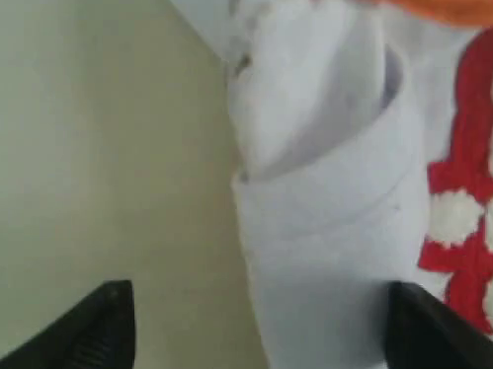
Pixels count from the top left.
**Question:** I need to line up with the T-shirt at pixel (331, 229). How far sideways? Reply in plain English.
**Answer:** Close to 0.016 meters to the right.

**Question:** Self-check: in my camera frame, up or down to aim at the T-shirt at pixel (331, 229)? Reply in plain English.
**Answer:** Go up.

